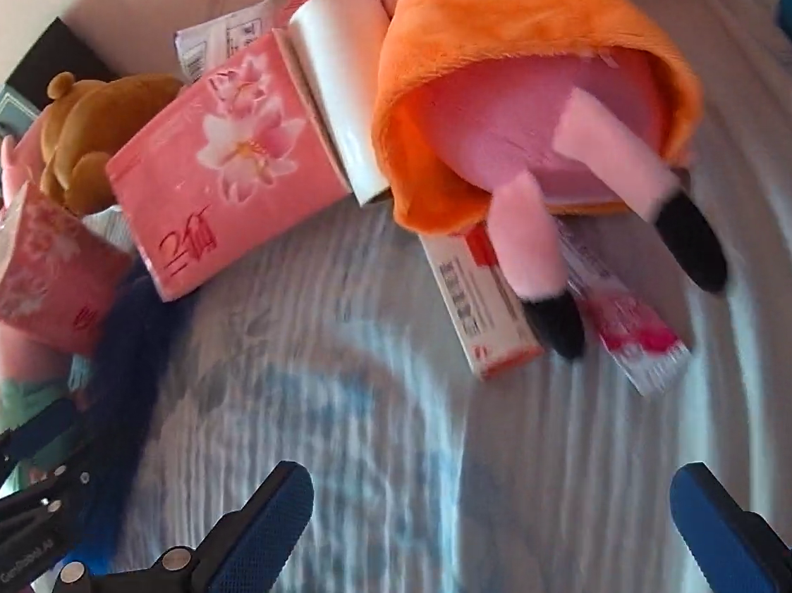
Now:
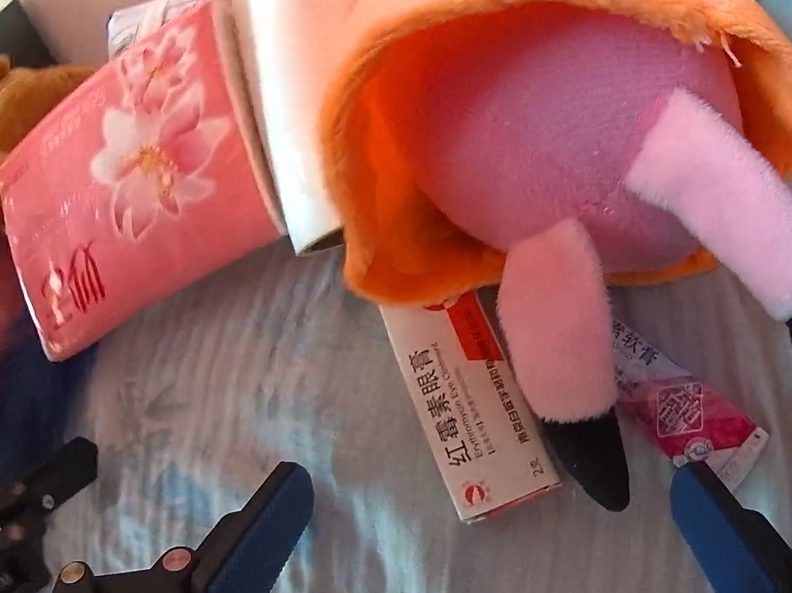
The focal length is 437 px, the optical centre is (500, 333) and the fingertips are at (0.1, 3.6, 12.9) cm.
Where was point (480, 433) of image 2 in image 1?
[485, 313]
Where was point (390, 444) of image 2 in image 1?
[428, 327]
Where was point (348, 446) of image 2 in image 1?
[400, 333]
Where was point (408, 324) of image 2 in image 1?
[438, 246]
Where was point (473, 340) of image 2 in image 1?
[481, 253]
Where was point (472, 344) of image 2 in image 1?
[480, 255]
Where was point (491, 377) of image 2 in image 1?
[493, 276]
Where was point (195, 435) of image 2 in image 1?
[287, 342]
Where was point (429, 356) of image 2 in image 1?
[452, 265]
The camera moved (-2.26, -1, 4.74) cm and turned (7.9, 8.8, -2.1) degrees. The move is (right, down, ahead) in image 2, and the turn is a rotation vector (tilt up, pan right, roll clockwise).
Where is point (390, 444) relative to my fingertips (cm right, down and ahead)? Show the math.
Match in image 1: (428, 327)
Lens distortion: too large to triangulate
Estimated depth ≈ 11.1 cm
Right of the camera ≈ -2.9 cm
Down from the camera ≈ 3.0 cm
Offset = (right, down, depth) - fingertips = (-2.9, 3.0, 11.1) - (0.1, 3.6, 12.9) = (-3.0, -0.6, -1.8) cm
Would the fingertips close on that exact spot? maybe
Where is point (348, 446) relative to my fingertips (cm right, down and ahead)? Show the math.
Match in image 1: (400, 333)
Lens distortion: too large to triangulate
Estimated depth ≈ 11.1 cm
Right of the camera ≈ -4.1 cm
Down from the camera ≈ 3.1 cm
Offset = (right, down, depth) - fingertips = (-4.1, 3.1, 11.1) - (0.1, 3.6, 12.9) = (-4.2, -0.5, -1.8) cm
Would the fingertips close on that exact spot? maybe
